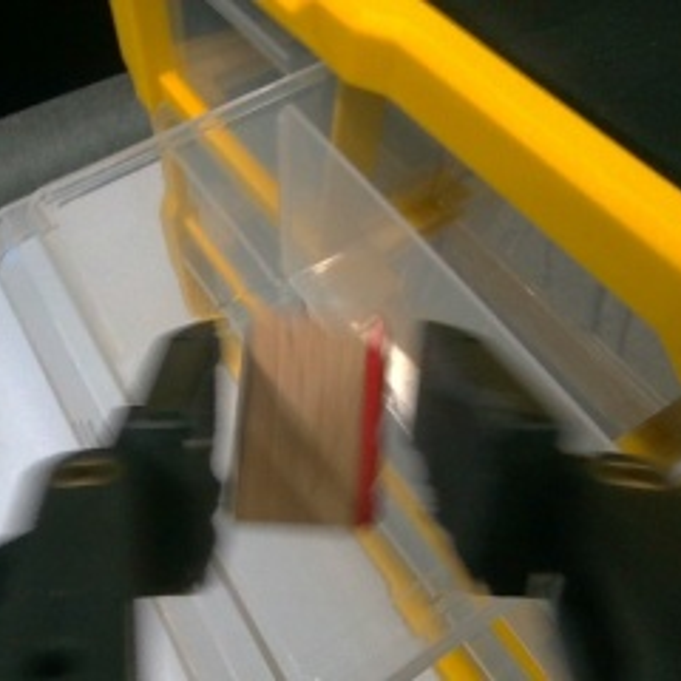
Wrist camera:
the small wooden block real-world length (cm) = 3.2
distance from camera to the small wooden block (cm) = 9.9
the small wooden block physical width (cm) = 2.1
